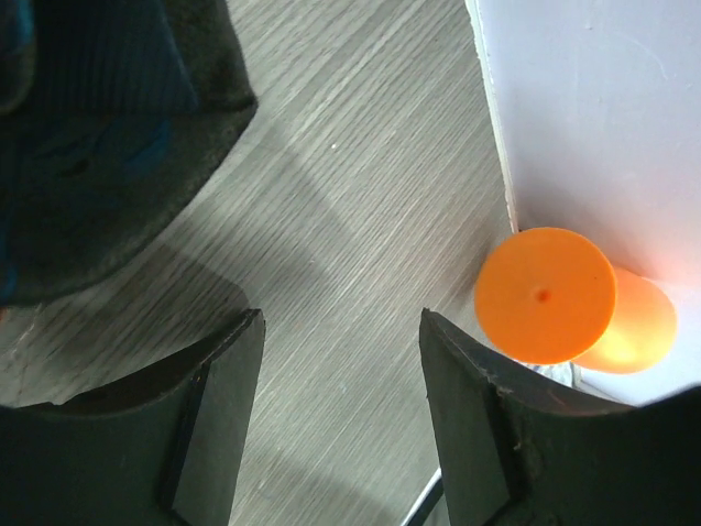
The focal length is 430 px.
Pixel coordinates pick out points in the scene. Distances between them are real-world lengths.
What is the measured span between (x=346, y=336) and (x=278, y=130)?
0.097 m

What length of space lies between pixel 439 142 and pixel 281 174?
83 mm

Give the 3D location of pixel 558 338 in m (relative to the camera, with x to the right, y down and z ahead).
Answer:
(0.107, 0.039, 0.221)

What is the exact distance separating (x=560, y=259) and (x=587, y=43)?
0.111m

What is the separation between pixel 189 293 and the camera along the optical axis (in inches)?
5.14

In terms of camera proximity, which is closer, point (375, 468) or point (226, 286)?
point (226, 286)

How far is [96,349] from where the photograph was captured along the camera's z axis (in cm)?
11.7

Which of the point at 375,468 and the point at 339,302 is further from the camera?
the point at 375,468

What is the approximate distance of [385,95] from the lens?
0.515 ft

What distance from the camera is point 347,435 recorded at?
0.736 ft

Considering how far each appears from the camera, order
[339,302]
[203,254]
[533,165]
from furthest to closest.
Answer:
[533,165]
[339,302]
[203,254]

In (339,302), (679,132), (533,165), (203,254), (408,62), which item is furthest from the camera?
(533,165)

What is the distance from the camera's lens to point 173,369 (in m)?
0.091

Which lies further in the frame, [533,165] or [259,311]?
[533,165]

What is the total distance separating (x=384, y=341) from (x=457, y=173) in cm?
8.9

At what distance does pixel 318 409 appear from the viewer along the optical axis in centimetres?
19.9

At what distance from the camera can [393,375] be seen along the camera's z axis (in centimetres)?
23.5

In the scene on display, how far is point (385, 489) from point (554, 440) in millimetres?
261

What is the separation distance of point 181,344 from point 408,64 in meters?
0.127

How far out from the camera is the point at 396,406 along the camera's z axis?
0.252 m

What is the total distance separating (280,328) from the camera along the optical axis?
162 millimetres

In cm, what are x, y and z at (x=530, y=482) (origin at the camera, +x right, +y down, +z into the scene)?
(2.7, 3.3, 6.4)

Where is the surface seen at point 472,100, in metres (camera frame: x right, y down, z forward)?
(0.055, -0.073, 0.195)
